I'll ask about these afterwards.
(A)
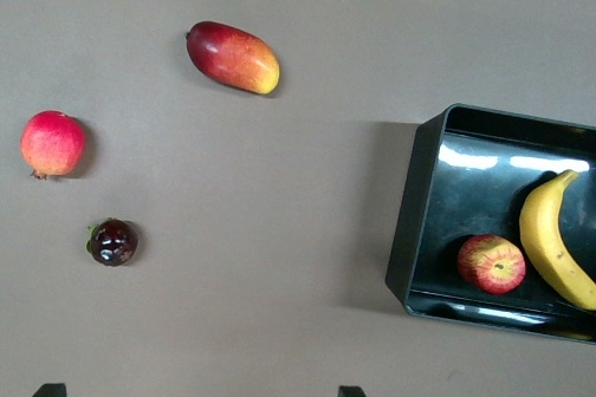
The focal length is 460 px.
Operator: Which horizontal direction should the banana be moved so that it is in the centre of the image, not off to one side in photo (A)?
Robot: left
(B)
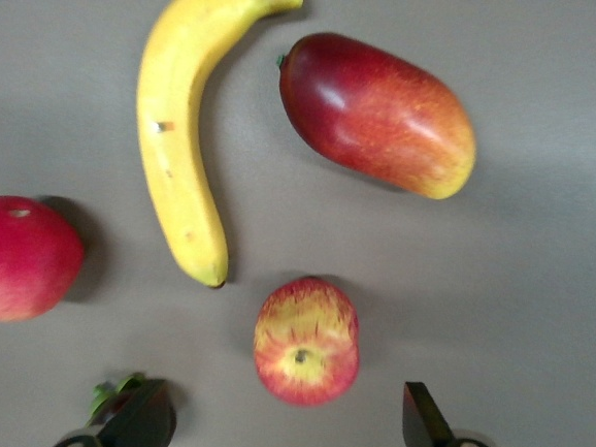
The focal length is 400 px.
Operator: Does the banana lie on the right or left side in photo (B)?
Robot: left
